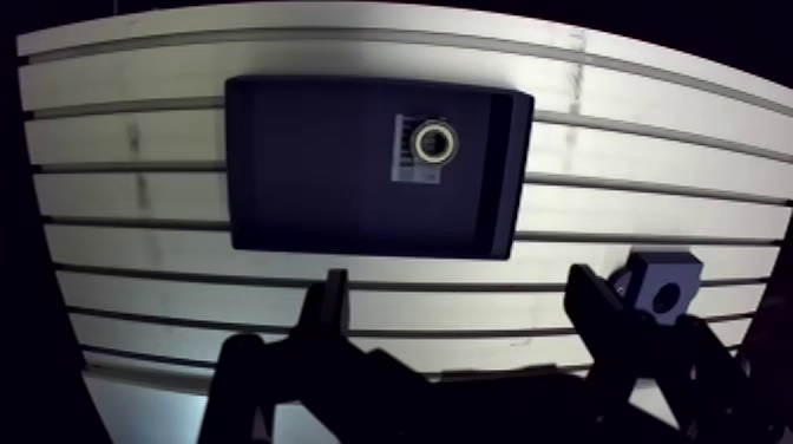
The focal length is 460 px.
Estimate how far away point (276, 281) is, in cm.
37.9
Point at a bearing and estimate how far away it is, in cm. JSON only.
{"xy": [434, 143], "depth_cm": 32.1}
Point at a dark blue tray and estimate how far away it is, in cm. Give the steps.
Location: (320, 165)
Edges: (226, 160), (524, 173)
Size in the image = √((524 − 226)² + (173 − 160)²) = 298 px
Physical size ≈ 20.9 cm
Depth = focal length × physical size / size in the image = 460 × 20.9 / 298 = 32.3 cm
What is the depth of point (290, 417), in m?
0.42
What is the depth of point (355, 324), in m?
0.39
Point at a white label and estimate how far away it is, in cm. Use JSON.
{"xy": [402, 165], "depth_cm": 32.9}
